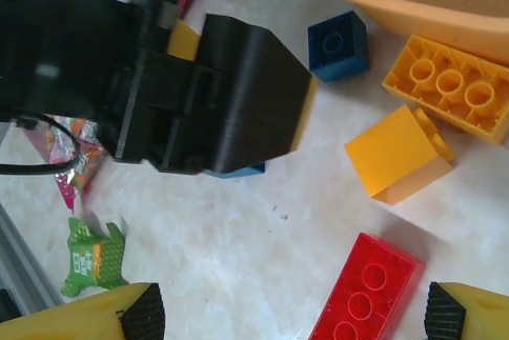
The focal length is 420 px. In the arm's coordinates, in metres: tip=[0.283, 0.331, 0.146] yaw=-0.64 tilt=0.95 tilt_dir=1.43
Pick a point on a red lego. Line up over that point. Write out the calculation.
Red lego: pixel (379, 279)
Where the gripper would land: (449, 297)
Error right in the picture ≈ -0.027 m
Error up in the picture ≈ 0.009 m
Picture right, in the arm's axes = (cos(yaw), sin(yaw)) = (cos(-0.64), sin(-0.64)) = (0.802, -0.597)
Picture up, in the arm's axes = (-sin(yaw), cos(yaw)) = (0.597, 0.802)
Move = error right × picture right + error up × picture up = -0.027 × (0.802, -0.597) + 0.009 × (0.597, 0.802) = (-0.016, 0.023) m
Goal = tip + move = (0.283, 0.331) + (-0.016, 0.023) = (0.267, 0.354) m
Length of the move = √((-0.016)² + 0.023²) = 0.028 m
Lined up before moving (within 0.02 m)? 0.028 ≥ 0.02, so no
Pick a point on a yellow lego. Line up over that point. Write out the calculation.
Yellow lego: pixel (476, 95)
Where the gripper would land: (449, 297)
Error right in the picture ≈ 0.030 m
Error up in the picture ≈ 0.092 m
Picture right, in the arm's axes = (cos(yaw), sin(yaw)) = (cos(-0.64), sin(-0.64)) = (0.802, -0.597)
Picture up, in the arm's axes = (-sin(yaw), cos(yaw)) = (0.597, 0.802)
Move = error right × picture right + error up × picture up = 0.030 × (0.802, -0.597) + 0.092 × (0.597, 0.802) = (0.079, 0.056) m
Goal = tip + move = (0.283, 0.331) + (0.079, 0.056) = (0.362, 0.387) m
Length of the move = √(0.079² + 0.056²) = 0.097 m
Lined up before moving (within 0.02 m)? 0.097 ≥ 0.02, so no
